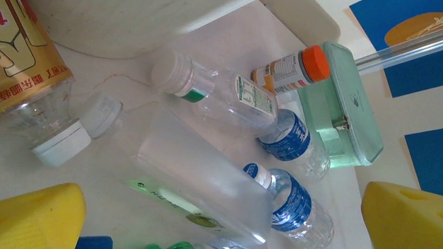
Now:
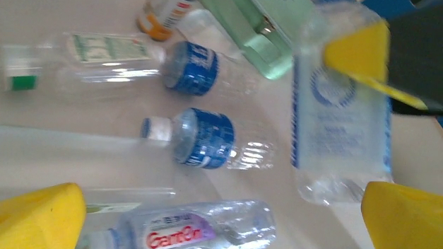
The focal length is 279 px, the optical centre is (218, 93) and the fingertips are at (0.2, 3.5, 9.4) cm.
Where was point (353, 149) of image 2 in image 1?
out of view
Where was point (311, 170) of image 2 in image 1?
out of view
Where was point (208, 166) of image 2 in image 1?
[278, 226]
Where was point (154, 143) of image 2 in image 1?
[258, 187]
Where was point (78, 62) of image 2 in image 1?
[237, 99]
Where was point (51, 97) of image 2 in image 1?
[192, 111]
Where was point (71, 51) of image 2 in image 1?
[236, 88]
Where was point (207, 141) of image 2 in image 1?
[293, 206]
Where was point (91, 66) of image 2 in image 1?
[242, 106]
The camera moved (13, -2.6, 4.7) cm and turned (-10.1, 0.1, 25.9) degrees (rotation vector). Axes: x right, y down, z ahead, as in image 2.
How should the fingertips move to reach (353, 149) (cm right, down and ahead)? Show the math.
Match in image 1: out of view, so can't triangulate
Depth: about 17.2 cm
Right of the camera = (x - centre x) * depth / focal length = (353 - 218) * 17.2 / 279 = 8.3 cm
Down from the camera = (y - centre y) * depth / focal length = (149 - 93) * 17.2 / 279 = 3.5 cm
Offset = (right, down, depth) - fingertips = (8.3, 3.5, 17.2) - (0.2, 3.5, 9.4) = (8.1, 0.0, 7.8) cm
Between the fingers? no
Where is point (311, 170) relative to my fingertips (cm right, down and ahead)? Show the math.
Match in image 1: out of view, so can't triangulate
Depth: about 17.7 cm
Right of the camera = (x - centre x) * depth / focal length = (311 - 218) * 17.7 / 279 = 5.9 cm
Down from the camera = (y - centre y) * depth / focal length = (170 - 93) * 17.7 / 279 = 4.9 cm
Offset = (right, down, depth) - fingertips = (5.9, 4.9, 17.7) - (0.2, 3.5, 9.4) = (5.7, 1.4, 8.3) cm
Between the fingers? no
